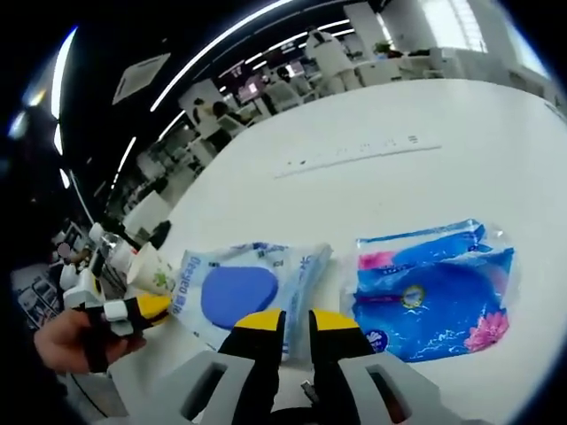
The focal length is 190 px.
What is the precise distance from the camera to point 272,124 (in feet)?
2.354

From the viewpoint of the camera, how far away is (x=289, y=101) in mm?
2224

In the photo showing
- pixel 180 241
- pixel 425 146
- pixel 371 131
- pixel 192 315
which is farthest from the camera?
pixel 180 241

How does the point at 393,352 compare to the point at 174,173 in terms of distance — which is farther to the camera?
the point at 174,173

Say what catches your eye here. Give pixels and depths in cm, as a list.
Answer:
- wipes pack [243, 291]: 17.9 cm
- glossy blue tissue pack [433, 288]: 9.7 cm

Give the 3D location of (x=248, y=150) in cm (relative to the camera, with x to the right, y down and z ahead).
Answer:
(-13.9, -22.7, 56.7)

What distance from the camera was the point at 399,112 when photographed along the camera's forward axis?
0.324 m

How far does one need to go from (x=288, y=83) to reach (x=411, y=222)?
2559 mm

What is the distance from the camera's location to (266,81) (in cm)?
252.7

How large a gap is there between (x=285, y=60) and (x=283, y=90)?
31.82 inches

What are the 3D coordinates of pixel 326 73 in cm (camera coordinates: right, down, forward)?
(45.8, -194.0, 186.2)

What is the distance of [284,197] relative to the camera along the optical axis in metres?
0.282

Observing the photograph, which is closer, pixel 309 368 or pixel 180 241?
pixel 309 368

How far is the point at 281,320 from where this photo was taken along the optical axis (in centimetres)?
8.7

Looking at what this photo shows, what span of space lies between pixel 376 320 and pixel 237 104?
376.4 centimetres

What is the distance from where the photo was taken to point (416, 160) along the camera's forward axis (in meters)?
0.207

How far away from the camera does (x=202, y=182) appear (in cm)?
58.4

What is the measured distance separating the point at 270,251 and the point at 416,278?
0.494ft
